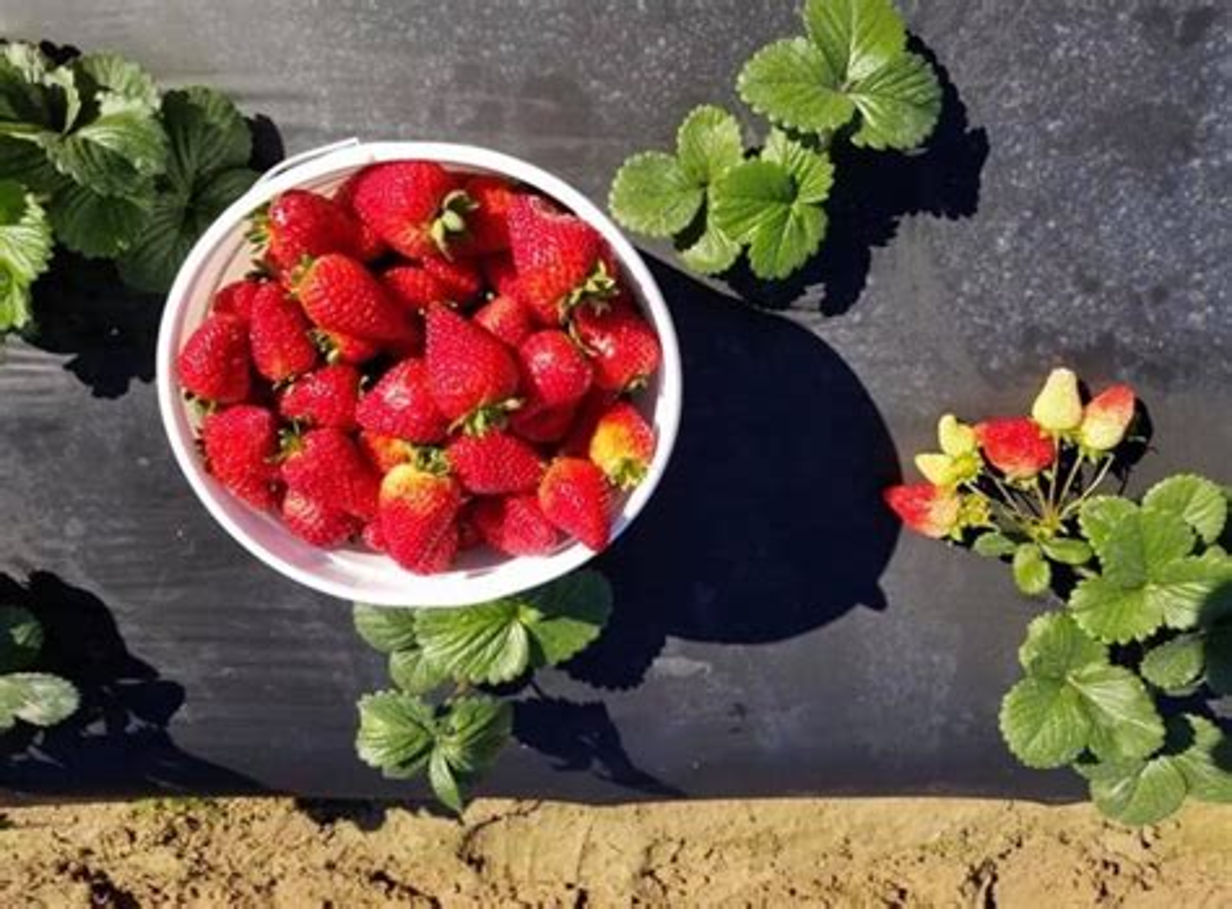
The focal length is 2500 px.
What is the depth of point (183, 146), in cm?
116.8
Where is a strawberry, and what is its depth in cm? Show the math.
Location: (557, 261)
Edge pixels: (518, 196), (583, 302)
Span in pixels = sqrt((583 - 518)^2 + (302 - 196)^2) = 124 px
Real span ≈ 5.4 cm
Depth = focal length * real span / span in pixels = 2500 * 5.4 / 124 = 108.9 cm
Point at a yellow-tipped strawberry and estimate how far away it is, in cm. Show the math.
Location: (622, 445)
Edge pixels: (619, 403), (625, 486)
Span in pixels = sqrt((625 - 619)^2 + (486 - 403)^2) = 83 px
Real span ≈ 3.7 cm
Depth = focal length * real span / span in pixels = 2500 * 3.7 / 83 = 111.4 cm
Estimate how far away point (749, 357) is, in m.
1.233
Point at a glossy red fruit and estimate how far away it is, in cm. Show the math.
Location: (466, 370)
Edge pixels: (435, 307), (492, 419)
Span in pixels = sqrt((492 - 435)^2 + (419 - 307)^2) = 126 px
Real span ≈ 5.4 cm
Depth = focal length * real span / span in pixels = 2500 * 5.4 / 126 = 107.1 cm
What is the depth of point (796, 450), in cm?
124.8
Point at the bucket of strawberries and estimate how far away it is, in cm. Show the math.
Location: (419, 372)
Edge pixels: (159, 341), (679, 409)
Span in pixels = sqrt((679 - 159)^2 + (409 - 341)^2) = 524 px
Real span ≈ 23.2 cm
Depth = focal length * real span / span in pixels = 2500 * 23.2 / 524 = 110.7 cm
